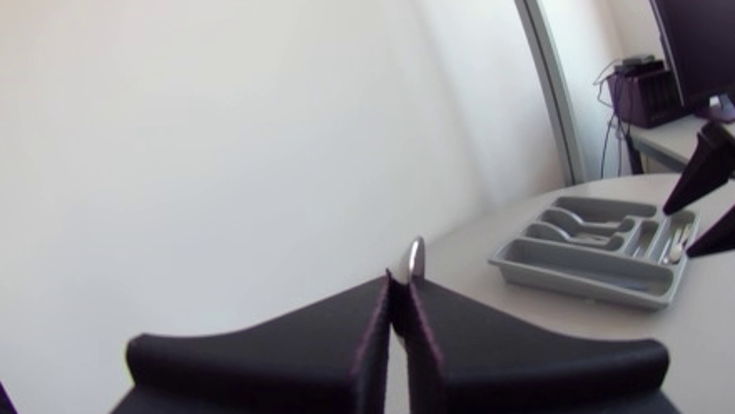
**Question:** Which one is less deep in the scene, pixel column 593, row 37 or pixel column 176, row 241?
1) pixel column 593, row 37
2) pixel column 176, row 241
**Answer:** 2

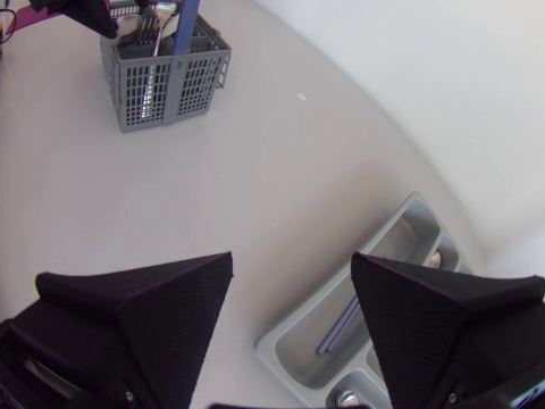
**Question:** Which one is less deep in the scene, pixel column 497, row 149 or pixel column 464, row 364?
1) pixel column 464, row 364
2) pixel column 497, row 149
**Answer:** 1

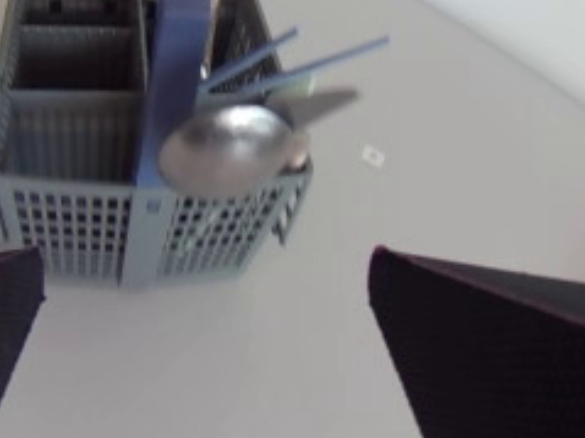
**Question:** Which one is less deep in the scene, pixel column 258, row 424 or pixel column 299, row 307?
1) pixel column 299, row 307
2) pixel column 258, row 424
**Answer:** 2

